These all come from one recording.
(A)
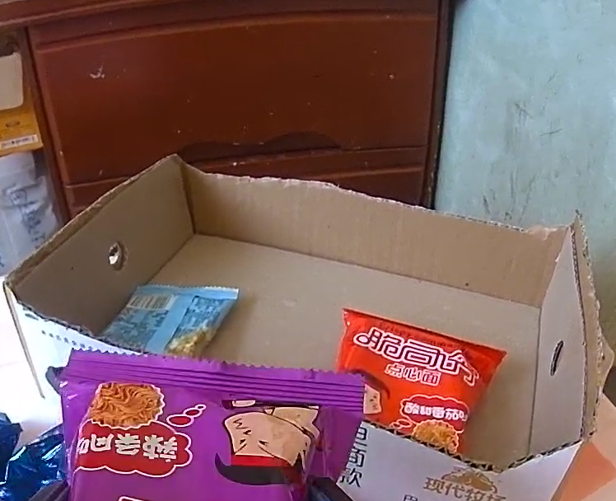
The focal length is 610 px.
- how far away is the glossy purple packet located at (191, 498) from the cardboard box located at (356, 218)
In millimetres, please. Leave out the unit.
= 320
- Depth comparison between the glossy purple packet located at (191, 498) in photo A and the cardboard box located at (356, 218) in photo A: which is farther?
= cardboard box
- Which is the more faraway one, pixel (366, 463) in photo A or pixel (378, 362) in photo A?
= pixel (378, 362) in photo A
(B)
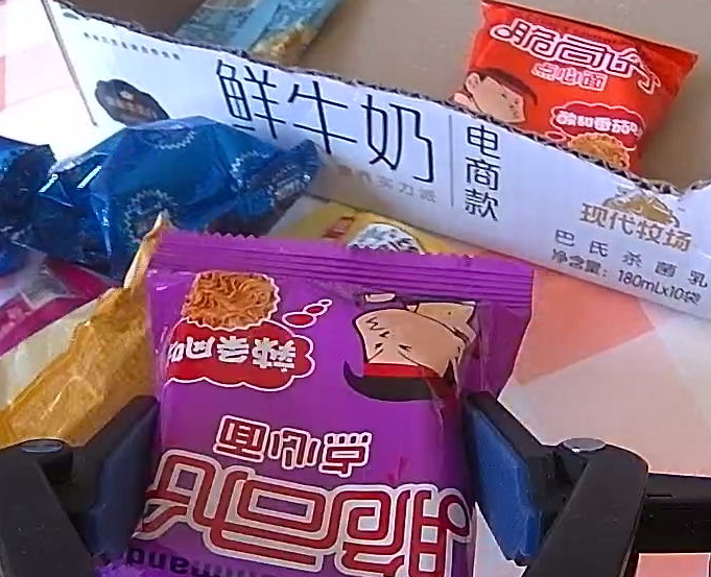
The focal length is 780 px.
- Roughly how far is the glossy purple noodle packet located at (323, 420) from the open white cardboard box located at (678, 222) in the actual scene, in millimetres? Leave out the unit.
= 151
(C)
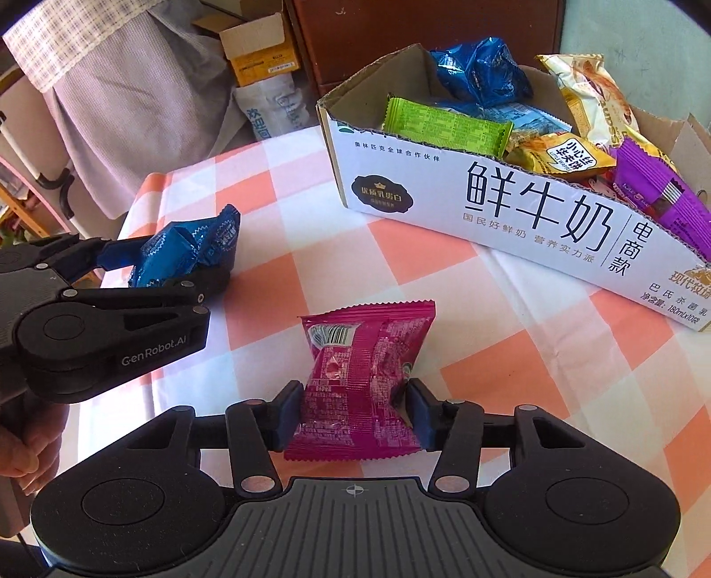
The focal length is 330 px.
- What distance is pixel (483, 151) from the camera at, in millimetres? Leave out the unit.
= 177
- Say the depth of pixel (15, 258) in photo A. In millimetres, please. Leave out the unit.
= 791
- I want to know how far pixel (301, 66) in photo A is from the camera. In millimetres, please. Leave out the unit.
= 627
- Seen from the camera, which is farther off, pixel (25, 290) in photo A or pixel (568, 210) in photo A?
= pixel (568, 210) in photo A
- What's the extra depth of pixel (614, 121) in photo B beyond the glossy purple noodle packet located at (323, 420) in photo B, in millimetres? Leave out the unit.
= 139
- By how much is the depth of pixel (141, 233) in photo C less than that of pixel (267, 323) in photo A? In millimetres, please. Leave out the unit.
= 115
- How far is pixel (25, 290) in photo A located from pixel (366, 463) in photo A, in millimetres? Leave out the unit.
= 194
